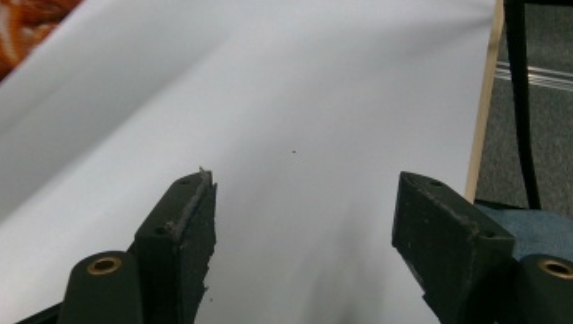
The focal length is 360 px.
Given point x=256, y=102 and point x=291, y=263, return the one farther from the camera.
point x=256, y=102

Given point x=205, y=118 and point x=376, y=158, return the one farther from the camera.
point x=205, y=118

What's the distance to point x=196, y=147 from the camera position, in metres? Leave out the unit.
0.187

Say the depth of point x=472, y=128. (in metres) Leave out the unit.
0.182

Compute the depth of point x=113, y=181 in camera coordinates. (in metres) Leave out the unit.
0.175

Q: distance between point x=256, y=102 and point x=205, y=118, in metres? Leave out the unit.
0.031

